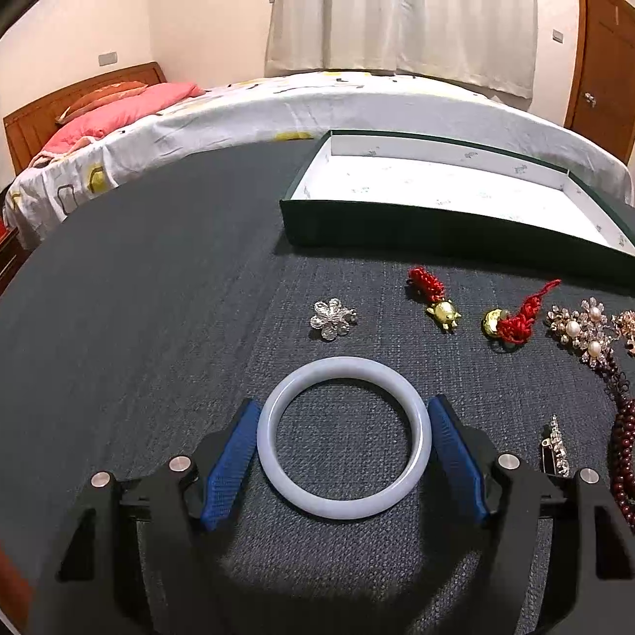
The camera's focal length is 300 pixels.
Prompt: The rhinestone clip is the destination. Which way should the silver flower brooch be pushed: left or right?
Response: right

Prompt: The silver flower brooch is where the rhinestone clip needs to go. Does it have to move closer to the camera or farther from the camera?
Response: farther

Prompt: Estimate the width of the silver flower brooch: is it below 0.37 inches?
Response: nope

